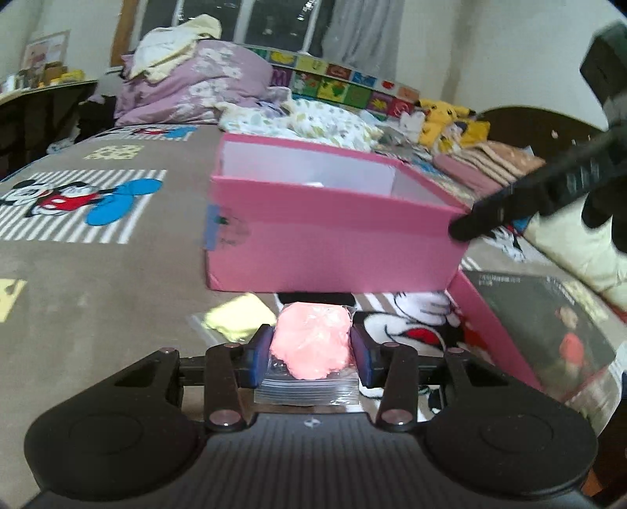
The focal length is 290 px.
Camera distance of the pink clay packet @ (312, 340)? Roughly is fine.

Roughly 145 mm.

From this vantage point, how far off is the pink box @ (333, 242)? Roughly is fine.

Close to 262 mm.

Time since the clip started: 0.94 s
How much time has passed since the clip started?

0.94 seconds have passed since the clip started.

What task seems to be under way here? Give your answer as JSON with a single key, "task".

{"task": "picking up packets from the bed, probably to put them in the pink box"}

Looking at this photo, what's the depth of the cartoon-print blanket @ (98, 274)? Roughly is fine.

About 234 mm from the camera.

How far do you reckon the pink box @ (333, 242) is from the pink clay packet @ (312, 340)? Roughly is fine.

The distance is about 132 mm.

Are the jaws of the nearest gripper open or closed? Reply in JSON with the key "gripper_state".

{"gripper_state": "open"}

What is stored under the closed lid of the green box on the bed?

The box on the bed is pink rather than green, and its top is open.

